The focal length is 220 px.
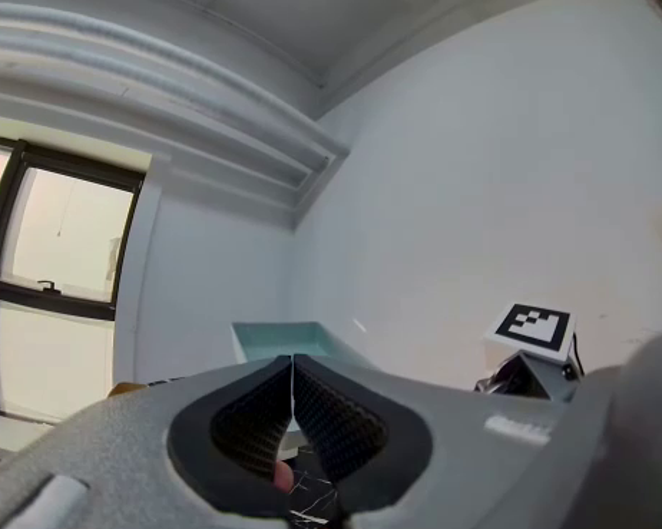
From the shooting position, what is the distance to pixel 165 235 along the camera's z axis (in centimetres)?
95.2

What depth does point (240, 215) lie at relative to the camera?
128.7cm

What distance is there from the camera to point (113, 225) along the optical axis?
0.93 meters

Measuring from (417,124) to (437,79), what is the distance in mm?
308

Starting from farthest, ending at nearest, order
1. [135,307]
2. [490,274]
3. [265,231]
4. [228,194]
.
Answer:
[265,231] > [228,194] > [135,307] > [490,274]

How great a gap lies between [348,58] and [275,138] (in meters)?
1.24

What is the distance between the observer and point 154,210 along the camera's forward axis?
35.15 inches

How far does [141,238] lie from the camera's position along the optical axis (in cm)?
84.3

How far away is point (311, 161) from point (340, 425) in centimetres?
155.1

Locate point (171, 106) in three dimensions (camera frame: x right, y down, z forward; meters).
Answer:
(-0.834, -0.852, 0.797)

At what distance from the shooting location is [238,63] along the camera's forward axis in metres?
1.20

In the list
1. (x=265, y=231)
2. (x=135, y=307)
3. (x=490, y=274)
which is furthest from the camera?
(x=265, y=231)

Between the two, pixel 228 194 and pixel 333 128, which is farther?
pixel 333 128

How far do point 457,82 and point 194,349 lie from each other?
1.99m

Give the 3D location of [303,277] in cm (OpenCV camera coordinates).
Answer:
(-18.2, 8.6, 141.6)

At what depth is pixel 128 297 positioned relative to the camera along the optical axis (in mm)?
786

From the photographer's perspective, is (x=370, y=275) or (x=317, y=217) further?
(x=317, y=217)

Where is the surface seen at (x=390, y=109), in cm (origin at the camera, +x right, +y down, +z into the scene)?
(38.2, -91.4, 111.5)

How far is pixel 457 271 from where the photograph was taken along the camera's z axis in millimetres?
795

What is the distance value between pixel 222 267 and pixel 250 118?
88.0 centimetres

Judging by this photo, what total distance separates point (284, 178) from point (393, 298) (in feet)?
3.92

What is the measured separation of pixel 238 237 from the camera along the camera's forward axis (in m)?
1.27

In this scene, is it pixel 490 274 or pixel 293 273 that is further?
pixel 293 273
